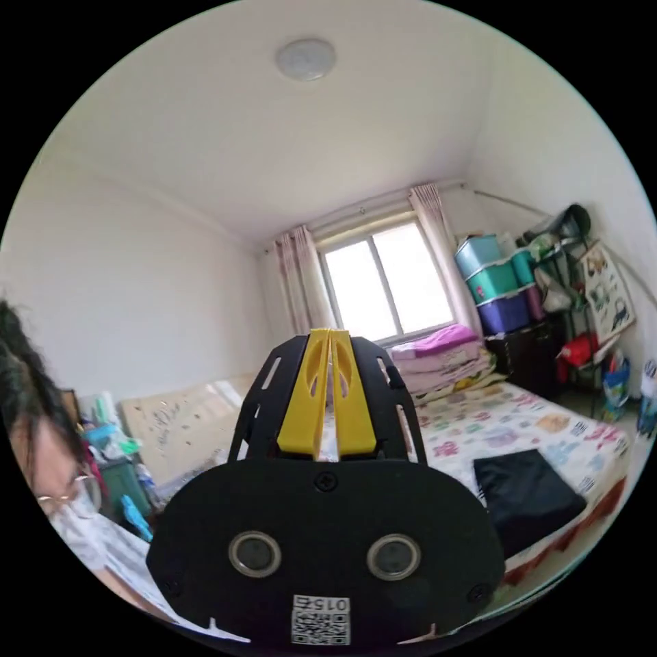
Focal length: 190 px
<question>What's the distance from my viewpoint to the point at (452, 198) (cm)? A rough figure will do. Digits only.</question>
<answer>232</answer>
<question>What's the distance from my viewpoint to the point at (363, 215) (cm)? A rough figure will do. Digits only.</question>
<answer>297</answer>
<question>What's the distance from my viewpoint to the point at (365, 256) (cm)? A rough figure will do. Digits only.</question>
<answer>308</answer>
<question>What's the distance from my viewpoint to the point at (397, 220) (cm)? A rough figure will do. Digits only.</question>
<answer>284</answer>
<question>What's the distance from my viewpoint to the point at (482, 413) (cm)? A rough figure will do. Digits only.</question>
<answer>109</answer>
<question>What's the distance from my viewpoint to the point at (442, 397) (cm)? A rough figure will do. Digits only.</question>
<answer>162</answer>
